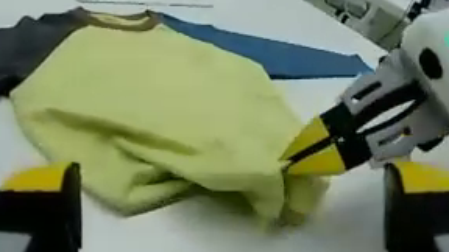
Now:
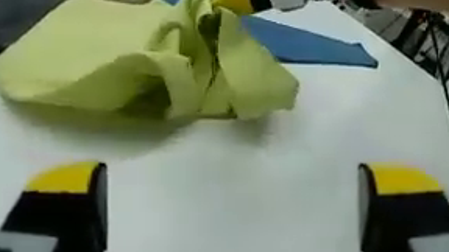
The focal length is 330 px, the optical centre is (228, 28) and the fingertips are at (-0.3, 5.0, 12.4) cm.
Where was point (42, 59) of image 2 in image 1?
[57, 90]
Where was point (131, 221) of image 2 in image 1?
out of view
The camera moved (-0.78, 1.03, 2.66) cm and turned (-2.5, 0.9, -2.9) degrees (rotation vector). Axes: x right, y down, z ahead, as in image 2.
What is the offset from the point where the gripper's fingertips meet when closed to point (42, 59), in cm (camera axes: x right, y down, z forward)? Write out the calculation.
Same point in image 1: (57, 90)
Lens distortion: too large to triangulate
Depth ≈ 26.4 cm
Right of the camera ≈ -16.8 cm
Down from the camera ≈ 2.9 cm
Offset = (right, down, depth) - fingertips = (-16.8, 2.9, 26.4) - (-0.3, 5.0, 12.4) = (-16.5, -2.1, 14.0) cm
Between the fingers? no
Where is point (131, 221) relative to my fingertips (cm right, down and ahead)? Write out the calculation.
Same point in image 1: out of view, so can't triangulate
Depth ≈ 17.7 cm
Right of the camera ≈ -6.1 cm
Down from the camera ≈ 12.3 cm
Offset = (right, down, depth) - fingertips = (-6.1, 12.3, 17.7) - (-0.3, 5.0, 12.4) = (-5.8, 7.3, 5.3) cm
Between the fingers? no
